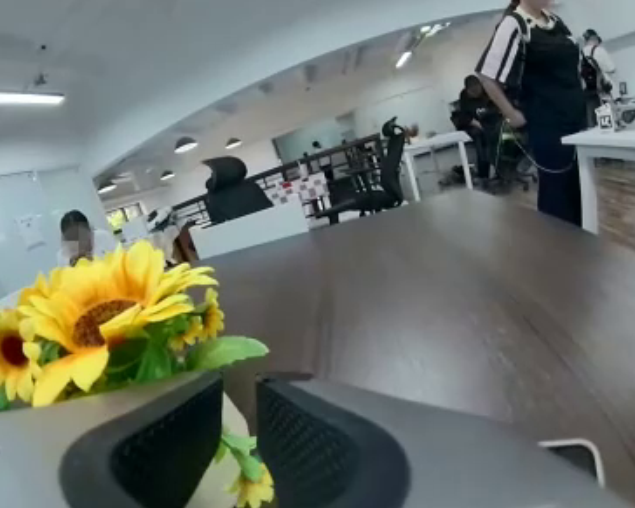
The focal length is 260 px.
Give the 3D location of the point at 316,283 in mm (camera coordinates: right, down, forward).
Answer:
(-1, 46, 416)

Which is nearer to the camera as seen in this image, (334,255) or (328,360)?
(328,360)

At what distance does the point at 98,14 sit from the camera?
66.51 inches

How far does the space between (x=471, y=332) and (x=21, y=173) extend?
4803 mm

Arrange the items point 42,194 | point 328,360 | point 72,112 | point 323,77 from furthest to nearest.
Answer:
point 323,77 > point 72,112 > point 42,194 > point 328,360

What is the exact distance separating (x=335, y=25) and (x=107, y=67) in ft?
11.322

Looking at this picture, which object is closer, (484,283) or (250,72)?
(484,283)

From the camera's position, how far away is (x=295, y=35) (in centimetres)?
274.8

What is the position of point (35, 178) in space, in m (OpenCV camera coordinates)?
(-4.051, -1.112, 2.345)

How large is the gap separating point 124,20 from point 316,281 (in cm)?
413.8

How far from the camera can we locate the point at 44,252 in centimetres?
242.4

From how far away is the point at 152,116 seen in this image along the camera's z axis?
10.210 ft

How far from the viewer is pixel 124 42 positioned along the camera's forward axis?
2387 mm

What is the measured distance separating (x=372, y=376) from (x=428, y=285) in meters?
0.150

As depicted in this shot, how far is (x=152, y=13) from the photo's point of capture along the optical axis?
7.132 ft

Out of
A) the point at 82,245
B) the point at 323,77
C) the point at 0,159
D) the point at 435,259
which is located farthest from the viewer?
the point at 323,77

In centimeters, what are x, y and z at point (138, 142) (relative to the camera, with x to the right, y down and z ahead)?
(-270.2, -177.6, 324.1)

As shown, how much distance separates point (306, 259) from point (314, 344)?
0.883 ft

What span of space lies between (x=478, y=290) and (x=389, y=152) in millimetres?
2405

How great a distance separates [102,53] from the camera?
2.302 metres

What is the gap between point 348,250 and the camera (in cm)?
51.0

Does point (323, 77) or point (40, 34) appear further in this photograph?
point (323, 77)

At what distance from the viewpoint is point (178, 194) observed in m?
5.348
